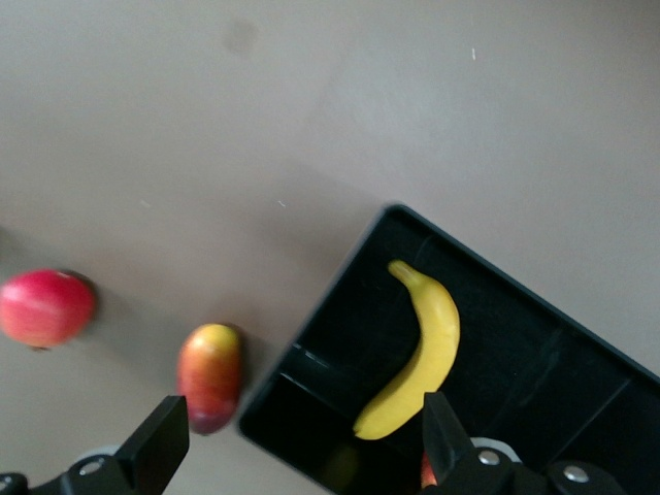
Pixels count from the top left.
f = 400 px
A person facing toward the camera: which side of the red pomegranate is the banana on for them, right or left? -> left
If the camera image were flipped horizontally, on which side of the red pomegranate would the banana appear, right or left? -> left
